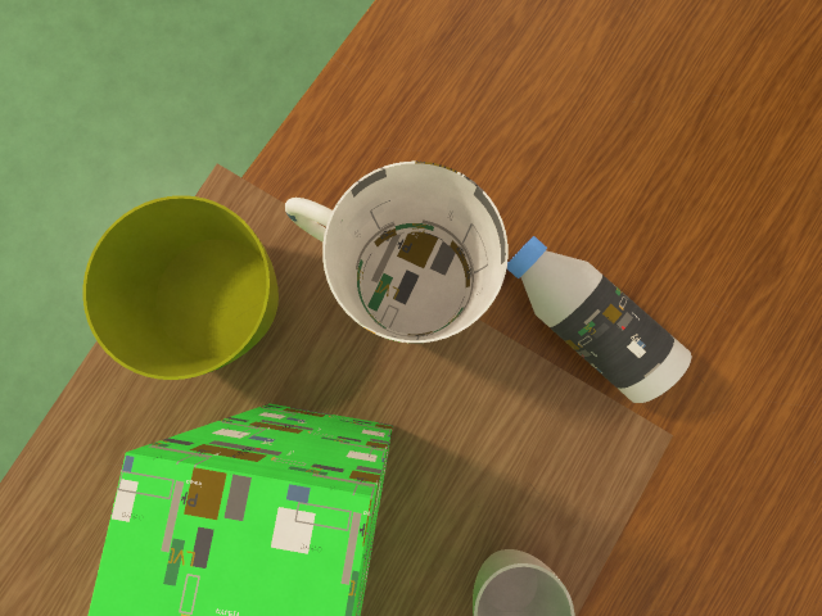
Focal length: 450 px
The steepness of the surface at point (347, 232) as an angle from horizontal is 87 deg.
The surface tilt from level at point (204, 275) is 0 deg.
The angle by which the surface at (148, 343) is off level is 77 deg.
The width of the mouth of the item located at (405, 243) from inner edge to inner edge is 10 cm.
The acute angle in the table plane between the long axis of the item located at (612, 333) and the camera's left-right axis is 43 deg.
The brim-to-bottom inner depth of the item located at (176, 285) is 6 cm.
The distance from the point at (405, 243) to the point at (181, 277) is 17 cm.
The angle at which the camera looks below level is 84 deg.
